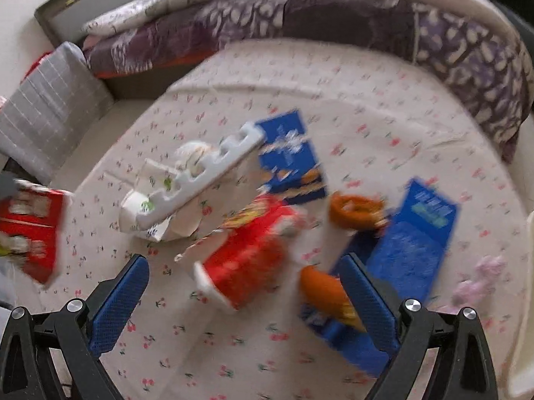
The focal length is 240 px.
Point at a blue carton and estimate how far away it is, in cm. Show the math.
Location: (288, 161)
Opposite edges: (262, 167), (314, 152)
Size in pixels = √((314 - 262)² + (167 - 152)²) = 54 px
Physical size ≈ 5.2 cm
Depth = focal length · physical size / size in pixels = 240 · 5.2 / 54 = 23.1 cm
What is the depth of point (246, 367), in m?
0.149
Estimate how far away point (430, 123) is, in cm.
20.9
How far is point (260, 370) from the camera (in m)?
0.144
